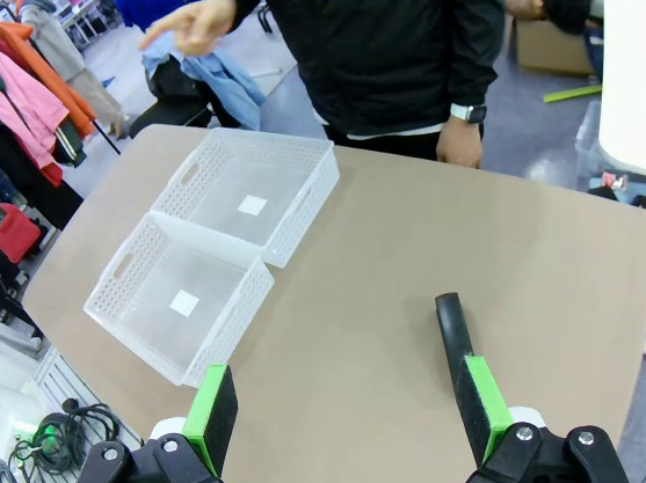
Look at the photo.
**Question:** Looking at this photo, what's the depth of the spot at (162, 322)?
**Answer:** approximately 660 millimetres

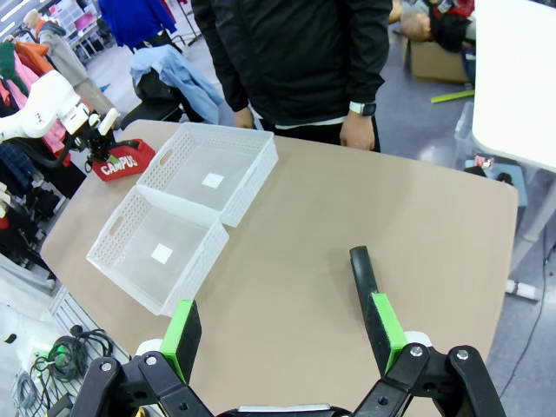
**Question:** Looking at this photo, what's the depth of the spot at (479, 215)?
**Answer:** approximately 482 millimetres

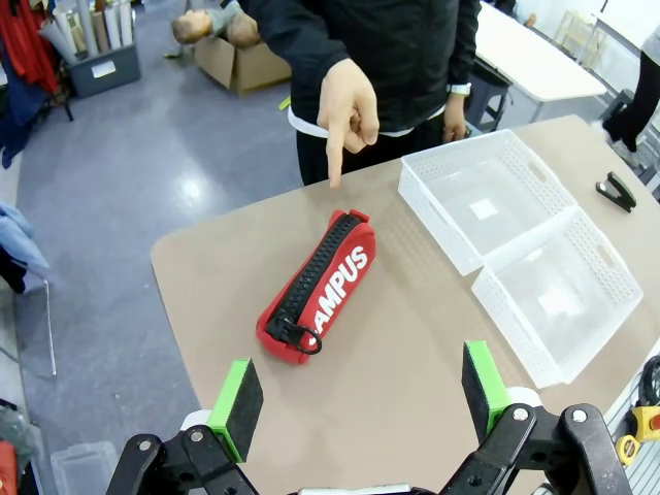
**Question:** Looking at this photo, what's the depth of the pouch at (316, 288)?
**Answer:** approximately 428 millimetres

